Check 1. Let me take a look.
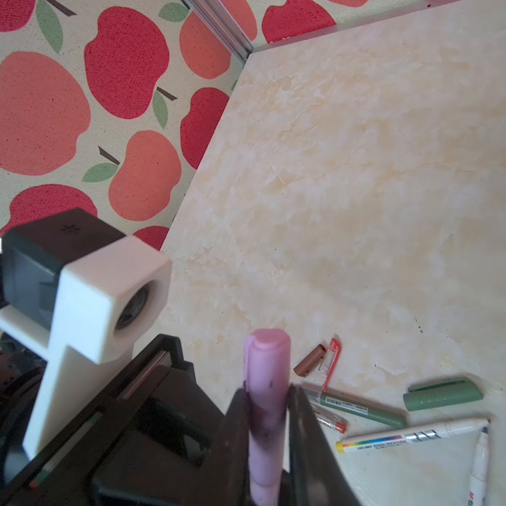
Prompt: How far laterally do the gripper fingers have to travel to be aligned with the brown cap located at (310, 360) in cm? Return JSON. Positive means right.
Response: {"right_cm": 5.0}

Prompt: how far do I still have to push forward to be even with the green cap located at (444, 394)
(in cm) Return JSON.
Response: {"answer_cm": 9.0}

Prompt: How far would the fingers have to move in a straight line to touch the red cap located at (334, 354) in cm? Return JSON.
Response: {"answer_cm": 23.2}

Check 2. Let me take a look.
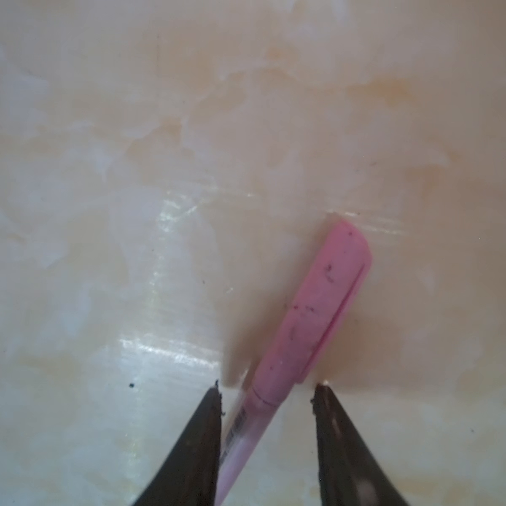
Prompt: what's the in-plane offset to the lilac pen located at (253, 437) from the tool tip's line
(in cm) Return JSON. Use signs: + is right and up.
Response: {"right_cm": -0.4, "up_cm": -1.7}

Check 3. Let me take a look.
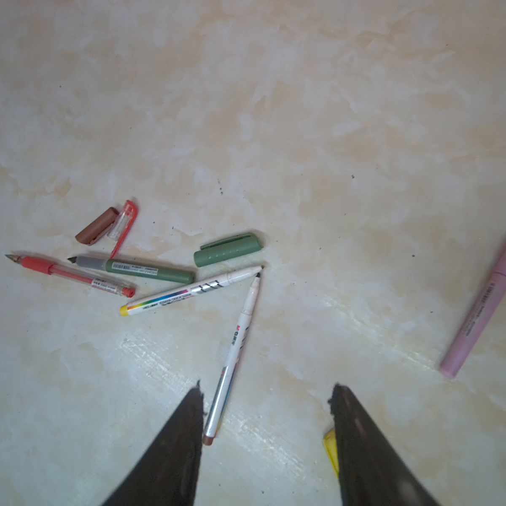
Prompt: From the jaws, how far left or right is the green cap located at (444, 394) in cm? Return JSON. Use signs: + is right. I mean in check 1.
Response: {"right_cm": 14.6}

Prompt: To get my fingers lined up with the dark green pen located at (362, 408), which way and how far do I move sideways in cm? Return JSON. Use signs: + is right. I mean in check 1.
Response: {"right_cm": 9.1}

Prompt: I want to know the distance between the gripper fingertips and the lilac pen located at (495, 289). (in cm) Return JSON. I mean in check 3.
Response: {"answer_cm": 20.1}

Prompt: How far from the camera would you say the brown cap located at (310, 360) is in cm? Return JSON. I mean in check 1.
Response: {"answer_cm": 31.3}

